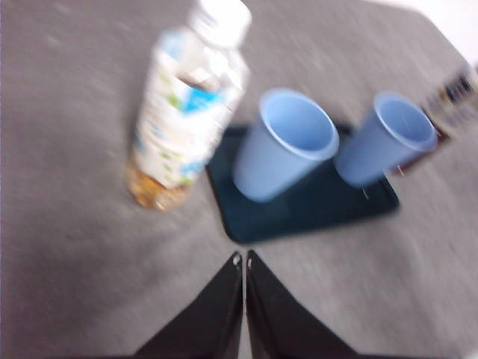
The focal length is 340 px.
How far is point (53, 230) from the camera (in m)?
0.300
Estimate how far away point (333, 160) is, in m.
0.487
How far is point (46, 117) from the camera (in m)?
0.356
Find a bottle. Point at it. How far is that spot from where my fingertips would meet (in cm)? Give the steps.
Where the fingertips would meet: at (247, 261), depth ~ 12.3 cm
Bottle: at (198, 74), depth ~ 21.7 cm
Forward = object depth - fingertip depth = 21.7 - 12.3 = 9.4 cm
Right of the fingertips ~ -3.1 cm
Down from the fingertips ~ -9.7 cm
Total distance = sqrt(forward**2 + right**2 + down**2) = sqrt(9.4**2 + (-3.1)**2 + (-9.7)**2) = 13.9 cm
